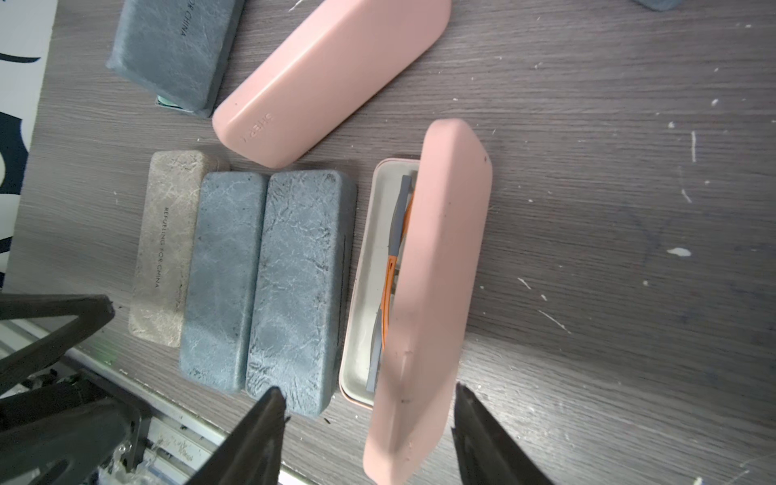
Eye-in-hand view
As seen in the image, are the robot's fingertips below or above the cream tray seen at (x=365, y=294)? below
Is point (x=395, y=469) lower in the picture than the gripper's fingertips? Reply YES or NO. YES
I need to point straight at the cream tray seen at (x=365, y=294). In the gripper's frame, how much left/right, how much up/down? 0.9 cm left; 2.8 cm down
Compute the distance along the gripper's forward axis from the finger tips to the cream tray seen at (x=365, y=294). 9.5 cm
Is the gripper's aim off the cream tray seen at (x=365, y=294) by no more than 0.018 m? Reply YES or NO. NO
